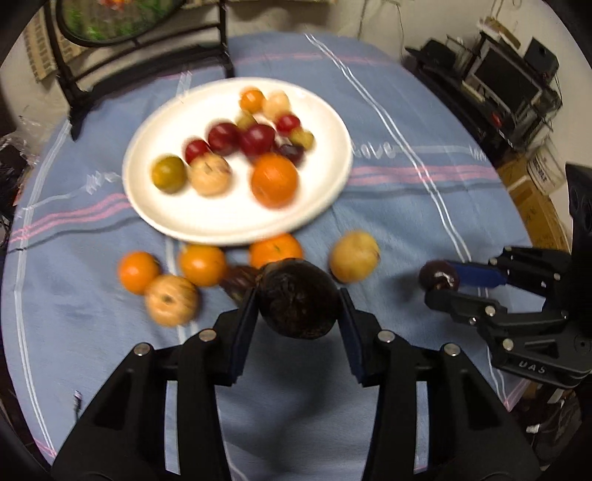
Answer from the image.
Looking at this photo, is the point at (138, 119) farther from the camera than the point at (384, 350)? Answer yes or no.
yes
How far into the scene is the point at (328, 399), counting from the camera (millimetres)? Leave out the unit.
151
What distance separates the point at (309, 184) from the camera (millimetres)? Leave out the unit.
228
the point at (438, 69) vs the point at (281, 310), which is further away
point at (438, 69)
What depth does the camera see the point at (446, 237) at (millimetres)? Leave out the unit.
229
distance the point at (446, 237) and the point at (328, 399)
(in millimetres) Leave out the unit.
218
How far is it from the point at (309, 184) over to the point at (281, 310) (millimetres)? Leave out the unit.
152
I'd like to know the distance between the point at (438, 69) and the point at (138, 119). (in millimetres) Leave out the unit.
1204
